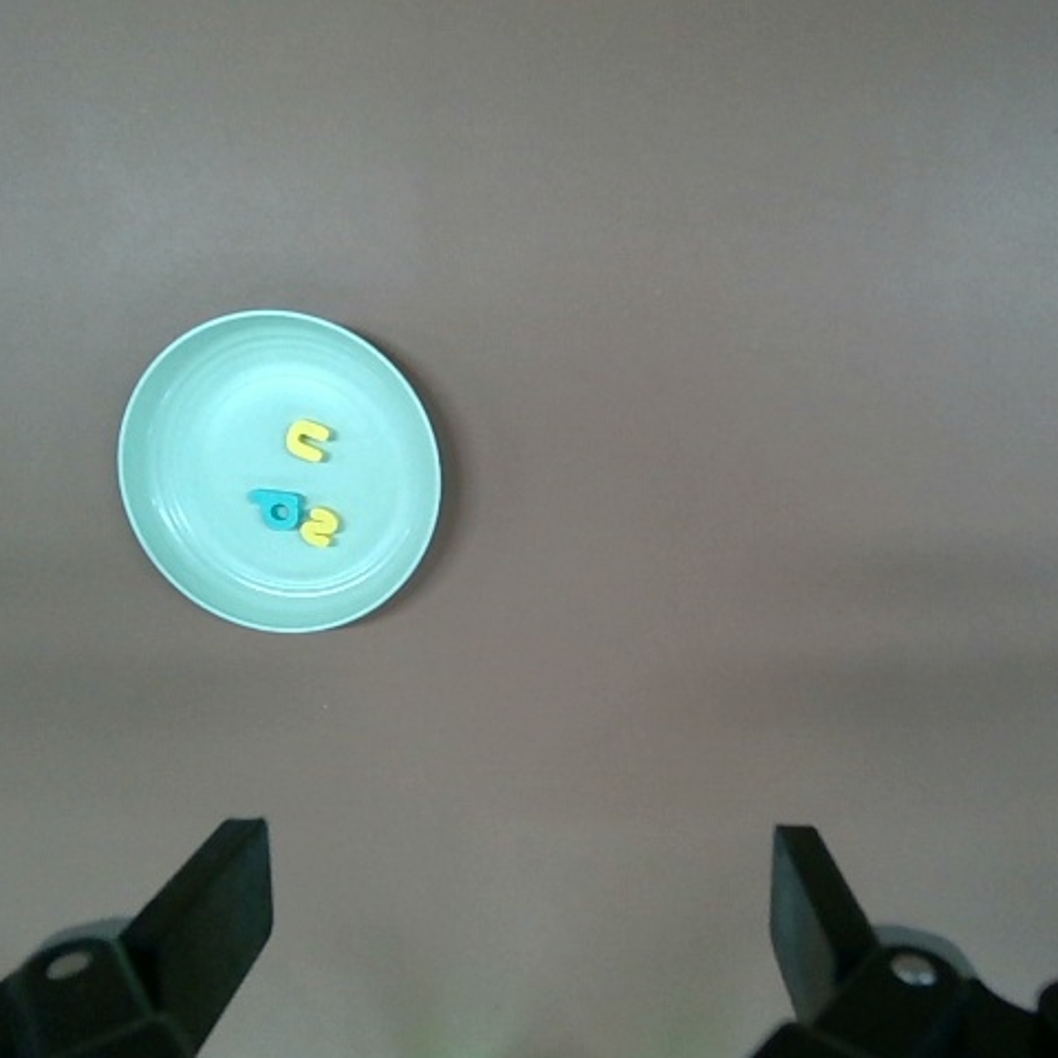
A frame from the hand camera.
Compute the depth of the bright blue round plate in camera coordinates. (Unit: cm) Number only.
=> 53.1
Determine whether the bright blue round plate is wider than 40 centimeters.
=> no
